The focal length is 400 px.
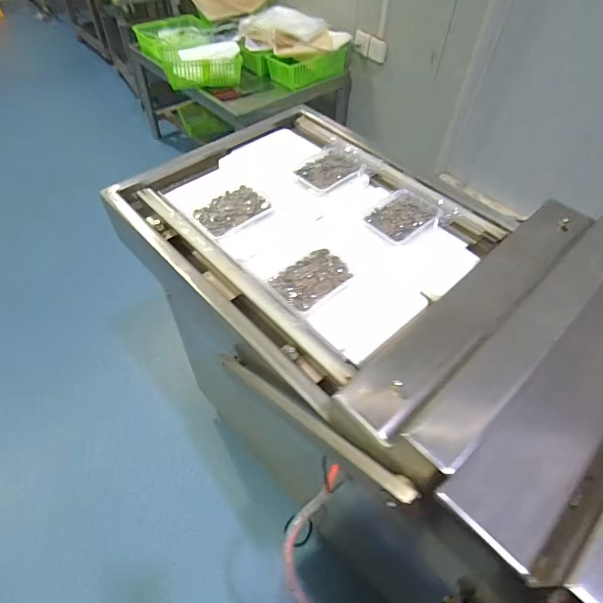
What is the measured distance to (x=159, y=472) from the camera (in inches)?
49.66

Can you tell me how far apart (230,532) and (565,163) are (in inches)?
68.67

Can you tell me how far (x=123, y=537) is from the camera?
44.23 inches

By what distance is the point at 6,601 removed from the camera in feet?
3.41

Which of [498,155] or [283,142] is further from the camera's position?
[498,155]

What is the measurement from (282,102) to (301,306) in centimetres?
144.7

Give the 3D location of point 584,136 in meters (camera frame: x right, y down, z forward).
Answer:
(1.010, -0.588, 1.426)

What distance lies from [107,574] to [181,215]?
0.97 metres

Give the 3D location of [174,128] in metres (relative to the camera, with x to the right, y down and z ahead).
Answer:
(-0.725, -0.986, 2.281)

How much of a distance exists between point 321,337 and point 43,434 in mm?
1219

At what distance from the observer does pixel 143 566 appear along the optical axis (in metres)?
1.09

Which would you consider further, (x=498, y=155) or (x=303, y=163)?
(x=498, y=155)

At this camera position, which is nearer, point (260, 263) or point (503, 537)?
point (503, 537)

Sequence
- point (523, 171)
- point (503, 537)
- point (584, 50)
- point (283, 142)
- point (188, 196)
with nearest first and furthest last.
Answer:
point (503, 537), point (188, 196), point (283, 142), point (584, 50), point (523, 171)

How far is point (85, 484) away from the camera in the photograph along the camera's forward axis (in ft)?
4.07

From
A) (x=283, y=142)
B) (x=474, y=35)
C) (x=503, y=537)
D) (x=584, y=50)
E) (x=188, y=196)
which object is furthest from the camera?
(x=474, y=35)

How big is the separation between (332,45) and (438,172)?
28.50 inches

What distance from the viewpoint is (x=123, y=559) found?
1.09 m

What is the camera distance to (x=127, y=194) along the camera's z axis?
0.88 m

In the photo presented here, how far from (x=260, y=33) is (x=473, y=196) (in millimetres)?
1225

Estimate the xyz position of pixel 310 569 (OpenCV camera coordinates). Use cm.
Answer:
(2.6, 74.8, 111.4)

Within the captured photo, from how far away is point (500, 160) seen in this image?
167.3 cm

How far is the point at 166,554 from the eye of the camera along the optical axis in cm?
112.3
